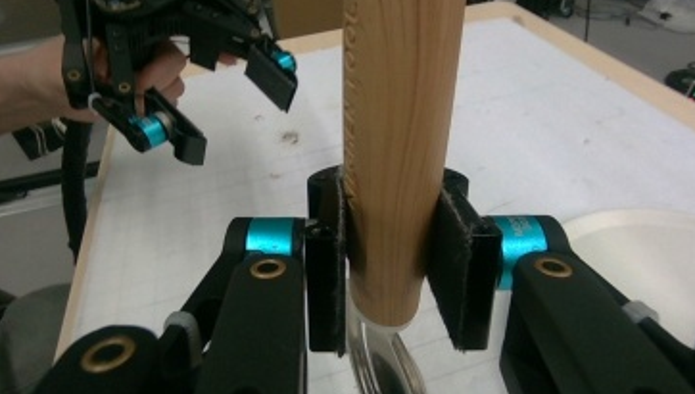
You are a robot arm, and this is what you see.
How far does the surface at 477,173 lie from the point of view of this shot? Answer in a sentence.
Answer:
The camera is separated from the surface at 477,173 by 33.9 centimetres.
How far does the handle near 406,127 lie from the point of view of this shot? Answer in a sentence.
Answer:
The camera is separated from the handle near 406,127 by 7.9 centimetres.
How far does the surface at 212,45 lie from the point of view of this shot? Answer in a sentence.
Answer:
The camera is separated from the surface at 212,45 by 25.6 centimetres.
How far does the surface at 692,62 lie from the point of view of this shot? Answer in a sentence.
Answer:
The camera is separated from the surface at 692,62 by 174.0 centimetres.
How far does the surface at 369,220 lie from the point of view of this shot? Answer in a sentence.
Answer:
The camera is separated from the surface at 369,220 by 9.2 centimetres.
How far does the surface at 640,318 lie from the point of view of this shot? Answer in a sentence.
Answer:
The camera is separated from the surface at 640,318 by 6.5 centimetres.
